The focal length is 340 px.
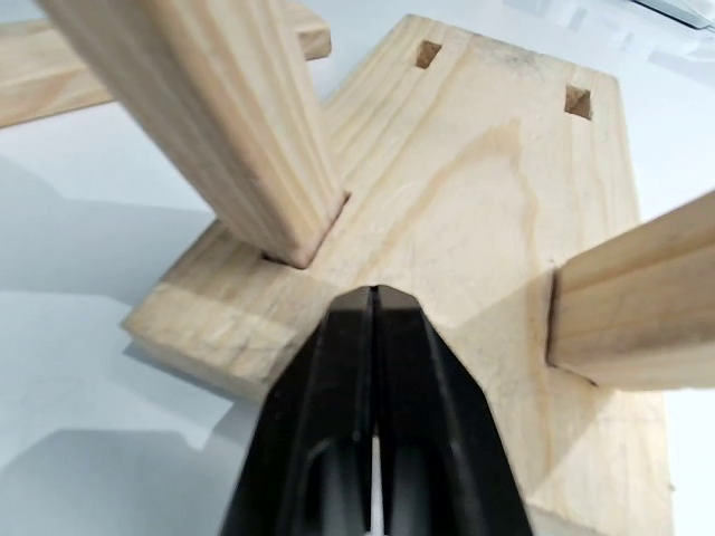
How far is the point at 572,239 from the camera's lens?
4.71 inches

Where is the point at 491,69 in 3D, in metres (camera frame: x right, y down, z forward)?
(0.065, -0.108, 0.171)

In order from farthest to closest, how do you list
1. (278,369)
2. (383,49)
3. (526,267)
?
1. (383,49)
2. (526,267)
3. (278,369)

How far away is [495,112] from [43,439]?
0.200 m

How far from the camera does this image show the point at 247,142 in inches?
2.52

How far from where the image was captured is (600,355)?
80 millimetres

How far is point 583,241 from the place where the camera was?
0.120 metres

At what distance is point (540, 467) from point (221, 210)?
0.101 metres

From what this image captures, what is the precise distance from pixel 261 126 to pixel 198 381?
8.0 cm

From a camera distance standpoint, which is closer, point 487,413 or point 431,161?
point 487,413

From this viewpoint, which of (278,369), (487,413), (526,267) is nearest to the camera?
(487,413)

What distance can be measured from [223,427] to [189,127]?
0.268 ft

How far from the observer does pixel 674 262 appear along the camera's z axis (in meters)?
0.071

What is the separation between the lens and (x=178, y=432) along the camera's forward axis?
9.9cm

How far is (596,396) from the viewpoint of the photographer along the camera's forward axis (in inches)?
3.60

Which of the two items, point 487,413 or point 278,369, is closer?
point 487,413

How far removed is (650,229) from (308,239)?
0.087 metres

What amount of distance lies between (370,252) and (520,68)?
14.5cm

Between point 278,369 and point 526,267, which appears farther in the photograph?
point 526,267

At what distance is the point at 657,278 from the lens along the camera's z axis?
0.074m

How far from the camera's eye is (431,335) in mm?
74

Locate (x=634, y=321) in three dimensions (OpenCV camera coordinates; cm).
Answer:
(5.9, 0.8, 7.4)

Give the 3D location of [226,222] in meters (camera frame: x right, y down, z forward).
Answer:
(-0.037, -0.017, 0.093)
